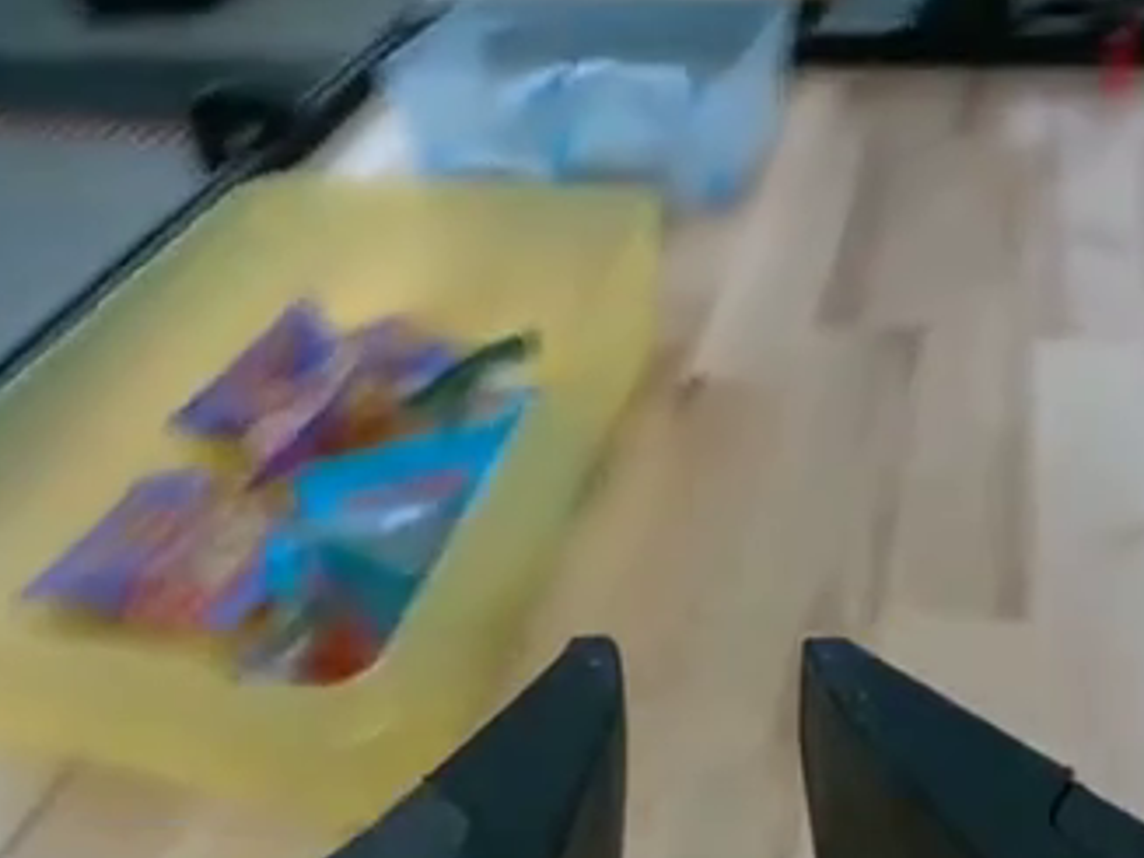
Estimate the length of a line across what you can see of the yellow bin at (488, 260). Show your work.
True size ≈ 28.2 cm
Edges: (17, 747), (653, 203)
Size in the image = √((653 - 17)² + (747 - 203)²) = 837 px
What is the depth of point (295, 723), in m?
0.270
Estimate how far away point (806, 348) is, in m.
0.456
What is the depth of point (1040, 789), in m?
0.074
